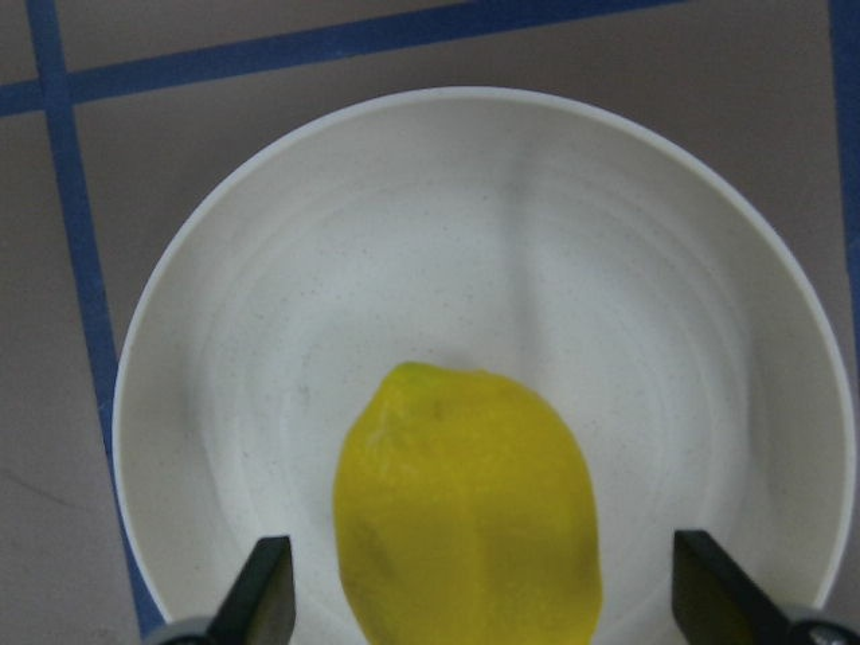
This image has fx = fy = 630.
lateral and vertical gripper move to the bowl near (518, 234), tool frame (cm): right by 1.3, up by 8.0
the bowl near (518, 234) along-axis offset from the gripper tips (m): 0.029
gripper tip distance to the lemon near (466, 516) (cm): 2.9
